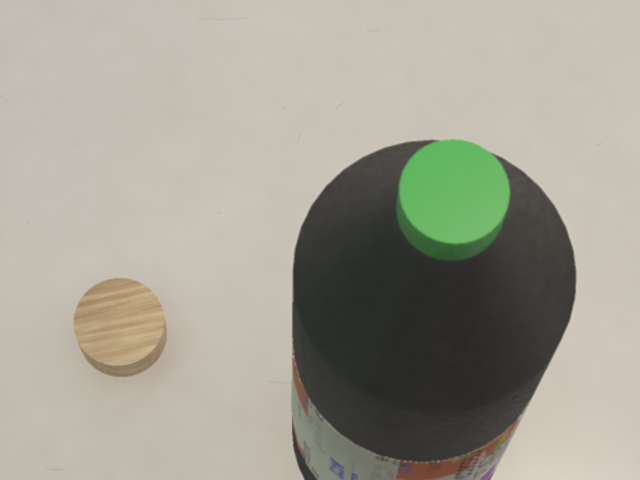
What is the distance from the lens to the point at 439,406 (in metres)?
0.60

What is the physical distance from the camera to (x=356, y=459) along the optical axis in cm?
70.3

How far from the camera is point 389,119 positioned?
2.898 feet

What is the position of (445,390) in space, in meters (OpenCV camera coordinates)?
(0.038, 0.045, 0.599)

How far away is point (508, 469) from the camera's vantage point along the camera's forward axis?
0.84 meters

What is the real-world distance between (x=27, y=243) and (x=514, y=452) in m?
0.23

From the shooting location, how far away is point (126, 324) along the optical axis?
2.731ft

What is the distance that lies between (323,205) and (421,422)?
0.07 meters

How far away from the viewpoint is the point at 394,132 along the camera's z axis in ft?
2.89

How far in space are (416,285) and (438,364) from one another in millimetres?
33

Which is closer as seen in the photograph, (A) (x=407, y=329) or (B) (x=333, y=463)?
(A) (x=407, y=329)

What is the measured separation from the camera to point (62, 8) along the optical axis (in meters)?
0.90

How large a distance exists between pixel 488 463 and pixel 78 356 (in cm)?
20.3

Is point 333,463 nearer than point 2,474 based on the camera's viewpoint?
Yes

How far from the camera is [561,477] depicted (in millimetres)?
836

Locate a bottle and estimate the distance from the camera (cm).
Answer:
(423, 313), 57.7 cm

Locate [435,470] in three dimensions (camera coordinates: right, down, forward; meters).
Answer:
(0.040, 0.080, 0.696)

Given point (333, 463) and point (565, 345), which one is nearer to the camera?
point (333, 463)
